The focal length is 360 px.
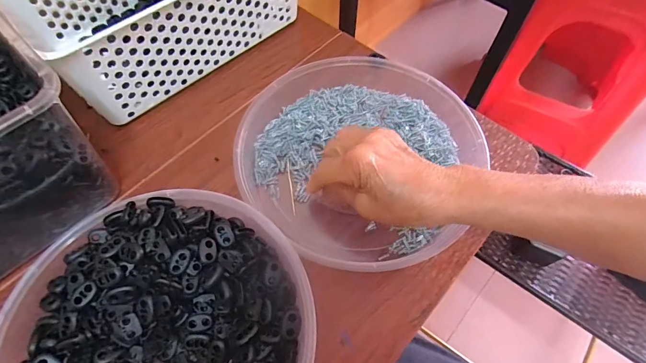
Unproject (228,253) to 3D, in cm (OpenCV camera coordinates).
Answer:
(-7.6, 5.8, 28.9)

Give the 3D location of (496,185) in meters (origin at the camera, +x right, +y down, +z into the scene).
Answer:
(0.123, 0.003, 0.255)

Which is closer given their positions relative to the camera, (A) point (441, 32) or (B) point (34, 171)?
(B) point (34, 171)

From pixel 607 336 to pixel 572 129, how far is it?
21.18 inches

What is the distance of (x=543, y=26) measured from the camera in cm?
74.3

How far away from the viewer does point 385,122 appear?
1.293 feet

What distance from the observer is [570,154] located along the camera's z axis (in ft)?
3.002

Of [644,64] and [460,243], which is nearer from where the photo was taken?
[460,243]

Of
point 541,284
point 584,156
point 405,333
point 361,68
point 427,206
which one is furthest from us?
point 584,156

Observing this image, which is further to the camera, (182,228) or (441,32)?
(441,32)

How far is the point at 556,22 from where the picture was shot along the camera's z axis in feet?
2.378

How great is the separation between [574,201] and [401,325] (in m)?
0.159

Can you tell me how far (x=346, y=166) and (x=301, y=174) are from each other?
10.1 cm

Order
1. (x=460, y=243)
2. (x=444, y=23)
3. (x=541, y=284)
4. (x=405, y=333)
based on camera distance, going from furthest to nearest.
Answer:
1. (x=444, y=23)
2. (x=541, y=284)
3. (x=460, y=243)
4. (x=405, y=333)

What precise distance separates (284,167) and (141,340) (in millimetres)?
191

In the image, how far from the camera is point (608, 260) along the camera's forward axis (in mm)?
255

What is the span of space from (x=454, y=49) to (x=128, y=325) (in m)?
1.619

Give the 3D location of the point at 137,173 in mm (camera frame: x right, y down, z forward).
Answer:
(-185, -8, 361)

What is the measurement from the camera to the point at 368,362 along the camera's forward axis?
283 millimetres

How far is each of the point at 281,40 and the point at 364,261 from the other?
0.303 m

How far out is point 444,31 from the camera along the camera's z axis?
1.471 m

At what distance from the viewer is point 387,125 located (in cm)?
39.2

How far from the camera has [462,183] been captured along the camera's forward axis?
0.260m
